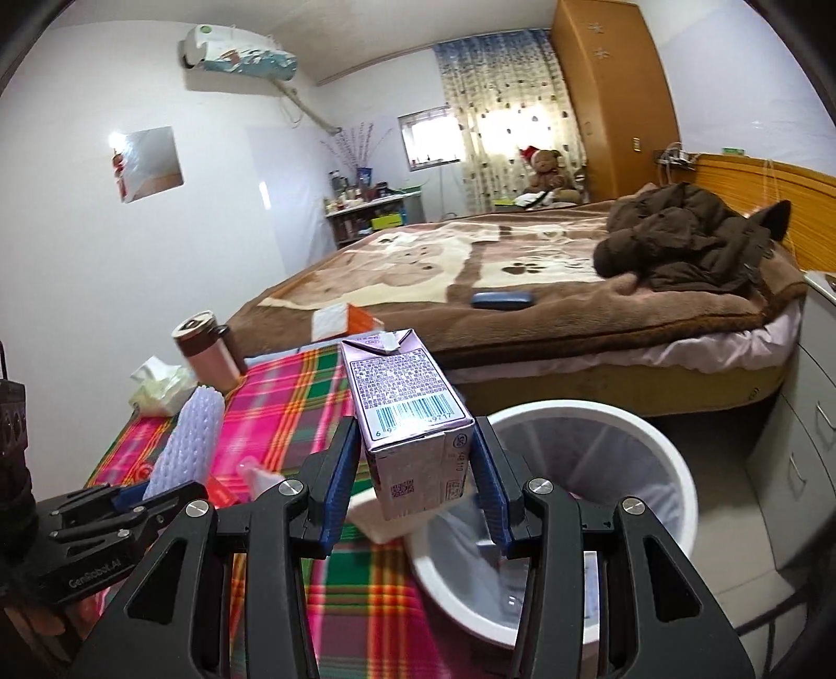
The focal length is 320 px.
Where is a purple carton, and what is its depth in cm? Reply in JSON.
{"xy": [412, 418], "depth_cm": 10.3}
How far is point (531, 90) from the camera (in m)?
1.79
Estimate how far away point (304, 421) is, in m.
0.38
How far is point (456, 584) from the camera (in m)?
0.19
